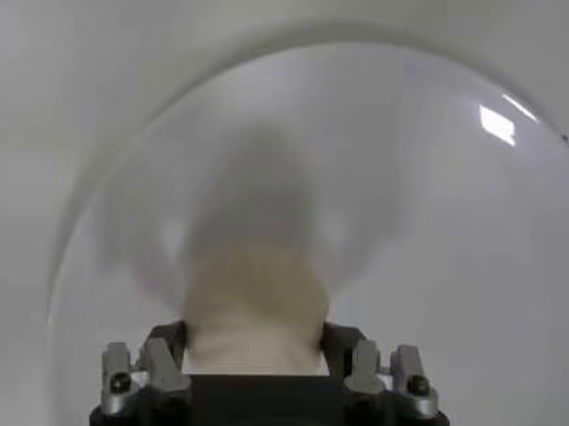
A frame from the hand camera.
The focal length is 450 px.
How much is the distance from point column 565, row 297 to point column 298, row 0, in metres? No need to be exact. Approximately 0.23 m.
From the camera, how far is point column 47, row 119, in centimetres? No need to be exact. Approximately 22 cm.
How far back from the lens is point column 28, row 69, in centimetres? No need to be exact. Approximately 22 cm.
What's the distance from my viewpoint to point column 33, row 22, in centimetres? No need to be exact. Approximately 22 cm.
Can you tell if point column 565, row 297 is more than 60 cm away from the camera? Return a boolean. False
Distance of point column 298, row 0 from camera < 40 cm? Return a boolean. True
